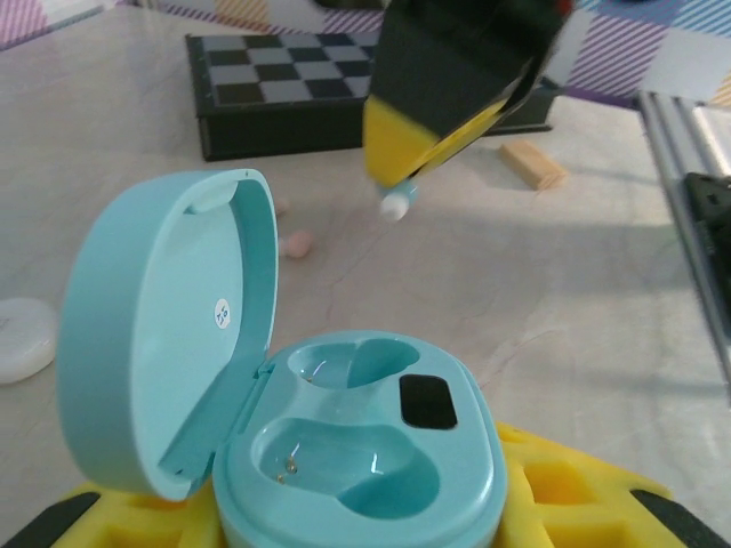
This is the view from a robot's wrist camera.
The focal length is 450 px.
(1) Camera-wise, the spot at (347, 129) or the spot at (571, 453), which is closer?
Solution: the spot at (571, 453)
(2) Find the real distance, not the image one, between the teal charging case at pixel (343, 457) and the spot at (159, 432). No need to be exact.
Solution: 1 inch
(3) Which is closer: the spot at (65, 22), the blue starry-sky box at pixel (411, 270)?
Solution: blue starry-sky box not visible
